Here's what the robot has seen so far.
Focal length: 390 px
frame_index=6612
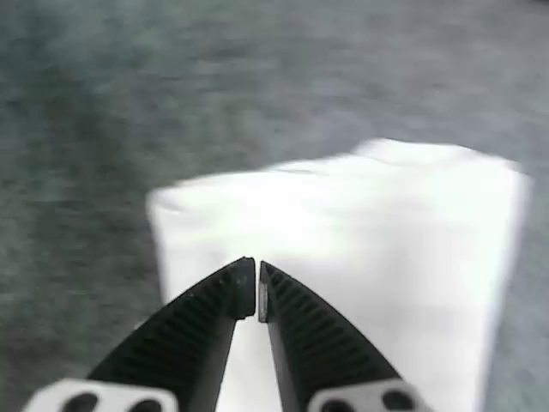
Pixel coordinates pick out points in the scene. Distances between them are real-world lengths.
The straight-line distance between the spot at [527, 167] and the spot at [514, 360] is 10.4 centimeters.
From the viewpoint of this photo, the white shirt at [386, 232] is 17.9 centimeters away.
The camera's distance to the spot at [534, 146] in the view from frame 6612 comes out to 18.3 centimeters.
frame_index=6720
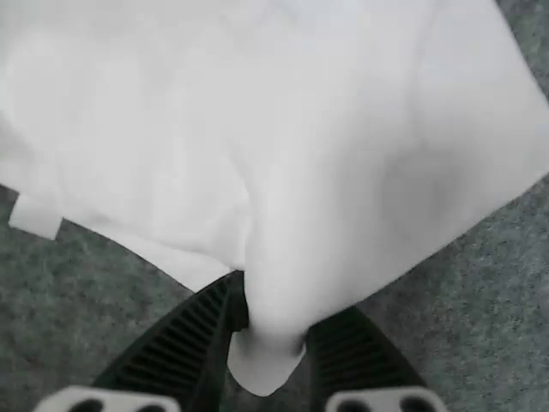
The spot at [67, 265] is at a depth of 15.8 centimeters.
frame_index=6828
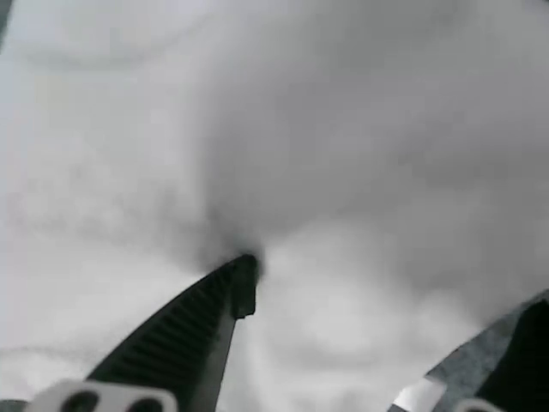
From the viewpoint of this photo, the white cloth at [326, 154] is 11.1 centimeters away.
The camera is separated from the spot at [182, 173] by 11.4 centimeters.
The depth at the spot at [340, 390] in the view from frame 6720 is 8.1 centimeters.
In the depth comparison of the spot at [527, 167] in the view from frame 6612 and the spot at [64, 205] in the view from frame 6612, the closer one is the spot at [64, 205] in the view from frame 6612.
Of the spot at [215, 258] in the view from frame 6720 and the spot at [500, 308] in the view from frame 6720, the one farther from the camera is the spot at [500, 308] in the view from frame 6720.
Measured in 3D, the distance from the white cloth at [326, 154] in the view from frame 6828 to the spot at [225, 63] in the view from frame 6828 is 3.7 centimeters.
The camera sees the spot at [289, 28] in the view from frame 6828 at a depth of 9.8 centimeters.
